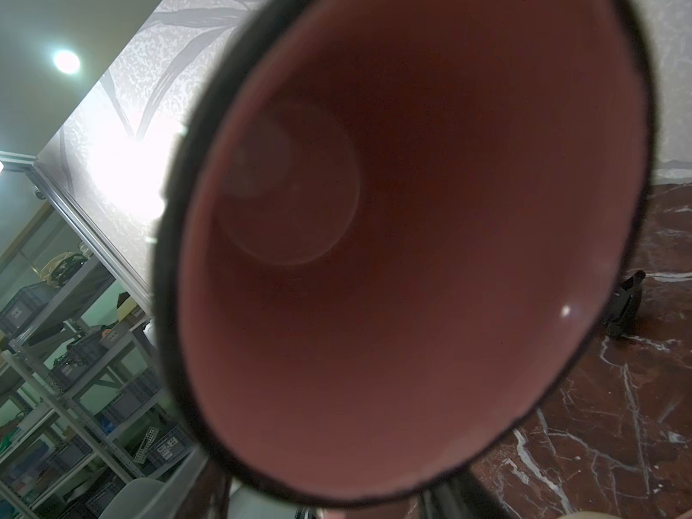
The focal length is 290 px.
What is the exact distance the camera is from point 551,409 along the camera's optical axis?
390 millimetres

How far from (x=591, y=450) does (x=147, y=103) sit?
96.0 cm

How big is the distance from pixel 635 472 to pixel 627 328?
7.03 inches

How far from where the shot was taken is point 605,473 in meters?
0.309

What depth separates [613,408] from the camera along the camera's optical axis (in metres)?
0.350

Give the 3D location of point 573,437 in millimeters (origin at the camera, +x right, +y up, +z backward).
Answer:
(252, -187, -350)

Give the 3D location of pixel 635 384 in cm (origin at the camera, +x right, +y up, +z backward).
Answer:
(31.8, -13.0, -35.6)

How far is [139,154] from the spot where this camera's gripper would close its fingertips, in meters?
0.818

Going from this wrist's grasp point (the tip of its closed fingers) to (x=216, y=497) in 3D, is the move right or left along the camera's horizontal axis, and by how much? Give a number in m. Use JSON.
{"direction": "left", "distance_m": 0.023}

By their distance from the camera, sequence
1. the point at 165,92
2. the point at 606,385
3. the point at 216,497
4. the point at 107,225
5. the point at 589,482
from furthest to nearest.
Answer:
the point at 107,225 > the point at 165,92 > the point at 606,385 > the point at 589,482 > the point at 216,497

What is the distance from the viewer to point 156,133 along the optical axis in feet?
2.189

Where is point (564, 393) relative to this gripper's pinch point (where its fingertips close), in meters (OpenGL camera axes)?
(0.283, -0.108, -0.302)

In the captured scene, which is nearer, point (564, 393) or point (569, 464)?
point (569, 464)

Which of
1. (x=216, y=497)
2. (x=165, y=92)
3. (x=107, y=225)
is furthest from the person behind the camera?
(x=107, y=225)

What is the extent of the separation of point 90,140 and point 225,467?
0.920 m

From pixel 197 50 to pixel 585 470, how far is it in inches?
36.47

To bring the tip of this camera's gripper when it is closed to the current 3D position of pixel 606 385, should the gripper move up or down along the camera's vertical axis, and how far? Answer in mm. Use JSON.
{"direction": "down", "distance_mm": 88}

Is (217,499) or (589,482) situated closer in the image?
(217,499)

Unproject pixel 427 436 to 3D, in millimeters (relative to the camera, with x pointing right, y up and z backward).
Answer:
(16, -34, -62)

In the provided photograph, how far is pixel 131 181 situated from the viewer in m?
0.684

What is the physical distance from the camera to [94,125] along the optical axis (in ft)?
2.152

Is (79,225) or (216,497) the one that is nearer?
(216,497)

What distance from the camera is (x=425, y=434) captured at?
6.2cm

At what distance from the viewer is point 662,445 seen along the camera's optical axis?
11.83 inches

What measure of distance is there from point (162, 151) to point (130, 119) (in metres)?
0.098

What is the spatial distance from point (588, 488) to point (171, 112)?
3.001ft

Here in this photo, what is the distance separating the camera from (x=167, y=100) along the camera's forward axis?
65.5 cm
